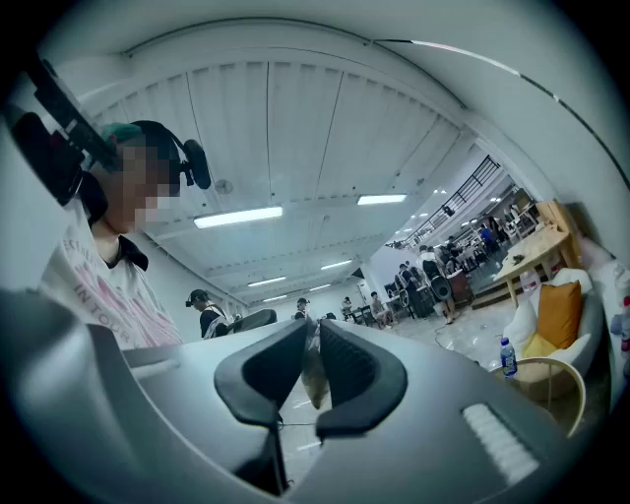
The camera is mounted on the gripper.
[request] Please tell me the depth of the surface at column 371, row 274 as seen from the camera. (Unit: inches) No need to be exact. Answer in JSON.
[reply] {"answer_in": 211}
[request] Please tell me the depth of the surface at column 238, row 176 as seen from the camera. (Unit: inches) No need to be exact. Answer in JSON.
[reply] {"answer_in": 67}
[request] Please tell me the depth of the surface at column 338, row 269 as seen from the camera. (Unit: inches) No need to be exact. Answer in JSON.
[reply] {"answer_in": 211}
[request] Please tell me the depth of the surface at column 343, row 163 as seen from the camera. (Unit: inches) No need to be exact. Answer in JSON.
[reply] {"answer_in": 80}
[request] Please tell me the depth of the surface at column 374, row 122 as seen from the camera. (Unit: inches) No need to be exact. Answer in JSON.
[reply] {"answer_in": 61}
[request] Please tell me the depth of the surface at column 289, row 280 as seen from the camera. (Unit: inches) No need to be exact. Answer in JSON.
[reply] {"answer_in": 193}
